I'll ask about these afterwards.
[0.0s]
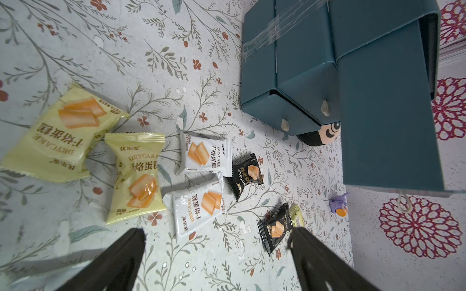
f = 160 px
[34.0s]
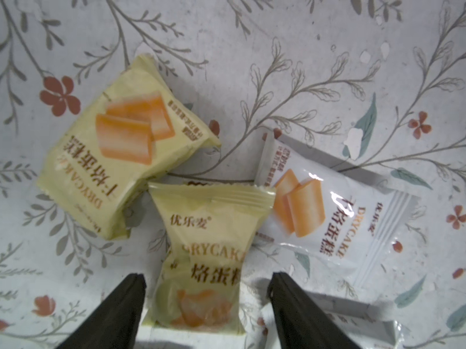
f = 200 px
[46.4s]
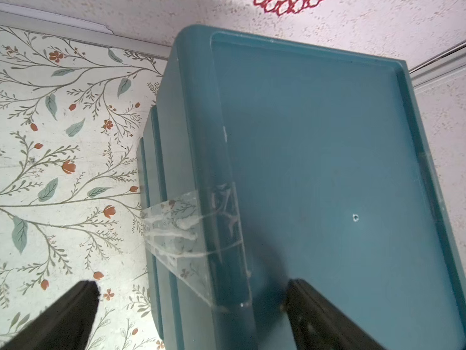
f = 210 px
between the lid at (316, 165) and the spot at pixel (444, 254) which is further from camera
spot at pixel (444, 254)
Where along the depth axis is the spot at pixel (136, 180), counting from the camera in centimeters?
27.6
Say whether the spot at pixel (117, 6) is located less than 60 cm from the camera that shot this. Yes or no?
yes
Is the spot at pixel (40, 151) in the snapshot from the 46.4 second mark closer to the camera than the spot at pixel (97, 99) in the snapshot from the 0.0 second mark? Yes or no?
no
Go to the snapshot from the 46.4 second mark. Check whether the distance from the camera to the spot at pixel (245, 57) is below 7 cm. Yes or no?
no
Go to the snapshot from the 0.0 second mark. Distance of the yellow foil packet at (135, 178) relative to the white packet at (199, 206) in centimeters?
8.4
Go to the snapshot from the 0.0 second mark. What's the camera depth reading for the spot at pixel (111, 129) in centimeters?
16.6
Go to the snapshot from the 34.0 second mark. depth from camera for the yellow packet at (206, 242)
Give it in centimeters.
7.6
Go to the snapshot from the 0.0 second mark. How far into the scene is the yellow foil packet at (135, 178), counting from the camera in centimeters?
14.7
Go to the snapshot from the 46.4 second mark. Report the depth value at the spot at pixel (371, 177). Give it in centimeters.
14.7
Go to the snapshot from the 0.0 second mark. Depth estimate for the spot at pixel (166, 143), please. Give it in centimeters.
20.1
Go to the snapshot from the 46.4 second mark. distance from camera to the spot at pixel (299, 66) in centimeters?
13.0
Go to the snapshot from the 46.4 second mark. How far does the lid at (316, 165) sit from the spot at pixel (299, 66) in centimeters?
5.5
